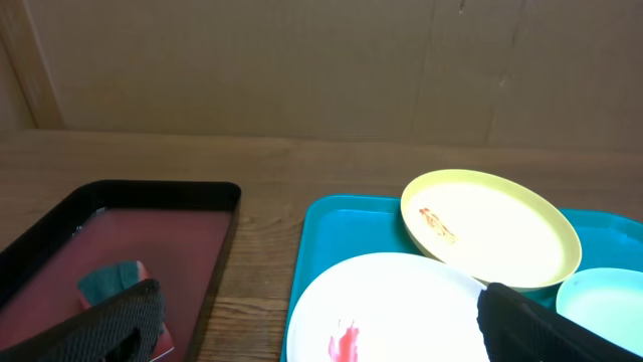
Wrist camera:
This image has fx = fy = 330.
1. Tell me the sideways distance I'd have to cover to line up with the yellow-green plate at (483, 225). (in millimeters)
right: 192
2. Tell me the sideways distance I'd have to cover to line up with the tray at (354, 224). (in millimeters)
right: 38
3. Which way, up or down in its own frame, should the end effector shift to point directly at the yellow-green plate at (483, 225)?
down
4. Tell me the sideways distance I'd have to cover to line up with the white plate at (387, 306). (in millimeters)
right: 57
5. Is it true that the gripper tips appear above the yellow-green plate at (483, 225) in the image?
no
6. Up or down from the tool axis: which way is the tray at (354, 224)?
down
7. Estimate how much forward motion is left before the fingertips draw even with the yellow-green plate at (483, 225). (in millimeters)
255
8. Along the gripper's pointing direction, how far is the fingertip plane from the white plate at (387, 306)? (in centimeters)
14
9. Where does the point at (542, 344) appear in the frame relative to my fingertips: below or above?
below
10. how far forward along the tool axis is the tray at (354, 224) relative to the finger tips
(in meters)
0.26
